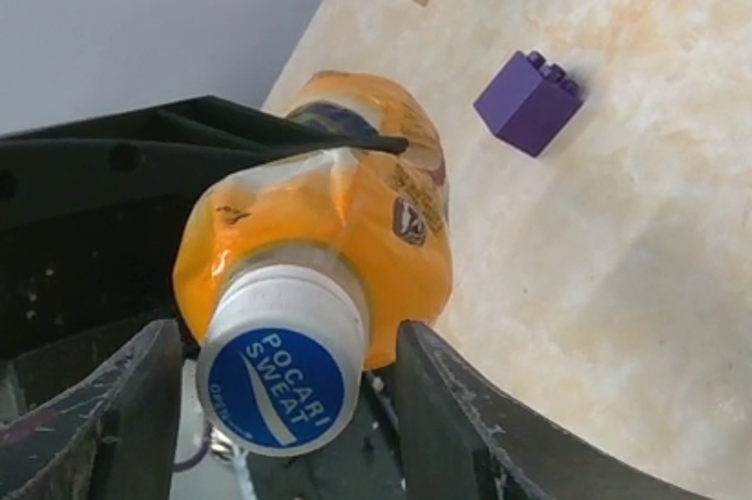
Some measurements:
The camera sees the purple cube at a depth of 39.7 centimeters.
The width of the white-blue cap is 2.8 centimeters.
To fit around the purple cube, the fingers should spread 4.3 centimeters.
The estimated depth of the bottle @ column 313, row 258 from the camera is 16.3 centimeters.
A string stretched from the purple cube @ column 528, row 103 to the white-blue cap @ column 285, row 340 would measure 29.5 centimeters.
